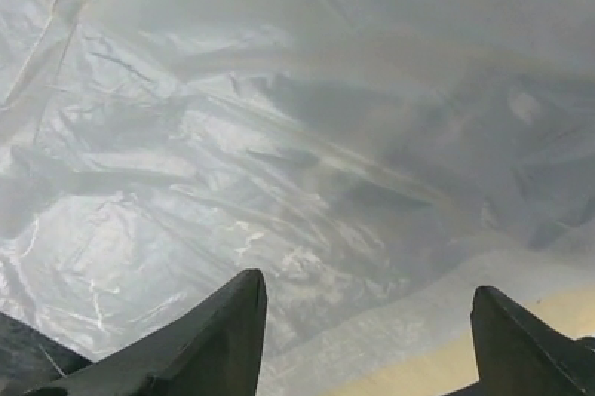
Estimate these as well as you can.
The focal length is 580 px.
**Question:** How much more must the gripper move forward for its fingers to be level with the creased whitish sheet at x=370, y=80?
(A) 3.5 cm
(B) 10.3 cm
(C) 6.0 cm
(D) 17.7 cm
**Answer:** A

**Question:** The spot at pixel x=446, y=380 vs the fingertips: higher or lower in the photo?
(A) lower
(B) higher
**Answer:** A

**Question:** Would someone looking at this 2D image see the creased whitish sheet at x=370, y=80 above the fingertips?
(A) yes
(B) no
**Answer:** A

